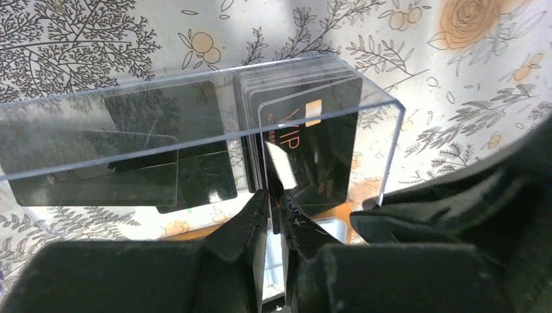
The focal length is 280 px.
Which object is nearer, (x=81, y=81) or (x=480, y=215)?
(x=480, y=215)

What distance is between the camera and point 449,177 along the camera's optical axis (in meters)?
0.117

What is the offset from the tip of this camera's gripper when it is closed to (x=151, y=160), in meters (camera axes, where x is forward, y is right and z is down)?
(0.013, -0.071, -0.018)

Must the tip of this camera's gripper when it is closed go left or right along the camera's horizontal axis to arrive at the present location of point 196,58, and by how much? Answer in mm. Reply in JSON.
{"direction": "left", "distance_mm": 38}

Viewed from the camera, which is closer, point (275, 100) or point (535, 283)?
point (535, 283)

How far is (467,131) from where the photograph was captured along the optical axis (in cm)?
22.2

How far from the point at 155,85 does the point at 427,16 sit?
5.97 inches

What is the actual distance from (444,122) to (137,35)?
0.209 m

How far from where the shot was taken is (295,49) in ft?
0.486

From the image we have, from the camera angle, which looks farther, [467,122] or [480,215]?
[467,122]

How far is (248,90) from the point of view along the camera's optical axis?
130 millimetres

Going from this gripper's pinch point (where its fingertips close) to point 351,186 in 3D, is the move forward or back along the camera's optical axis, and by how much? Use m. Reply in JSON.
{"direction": "forward", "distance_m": 0.079}

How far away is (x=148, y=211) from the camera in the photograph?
191mm

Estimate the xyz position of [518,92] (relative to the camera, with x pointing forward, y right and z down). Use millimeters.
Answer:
(209, 182, -50)

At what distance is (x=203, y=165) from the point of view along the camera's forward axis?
0.177 metres

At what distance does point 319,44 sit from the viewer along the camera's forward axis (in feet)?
0.490

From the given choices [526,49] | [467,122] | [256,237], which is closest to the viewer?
[256,237]

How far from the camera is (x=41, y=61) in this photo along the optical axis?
0.123 m

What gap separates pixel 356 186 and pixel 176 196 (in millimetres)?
139

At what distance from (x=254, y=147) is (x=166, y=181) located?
6.9cm

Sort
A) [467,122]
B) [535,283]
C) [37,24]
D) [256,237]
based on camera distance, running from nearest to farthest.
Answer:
[535,283] < [256,237] < [37,24] < [467,122]

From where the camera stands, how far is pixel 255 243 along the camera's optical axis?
0.089 meters

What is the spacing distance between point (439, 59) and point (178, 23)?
0.154 meters

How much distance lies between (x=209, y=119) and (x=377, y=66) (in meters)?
0.109

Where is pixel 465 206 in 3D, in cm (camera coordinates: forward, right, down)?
(7.3, 4.9, 1.2)

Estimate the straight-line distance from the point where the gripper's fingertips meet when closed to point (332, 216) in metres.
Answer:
0.084

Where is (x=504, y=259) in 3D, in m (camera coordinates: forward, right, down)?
(0.067, 0.055, 0.024)
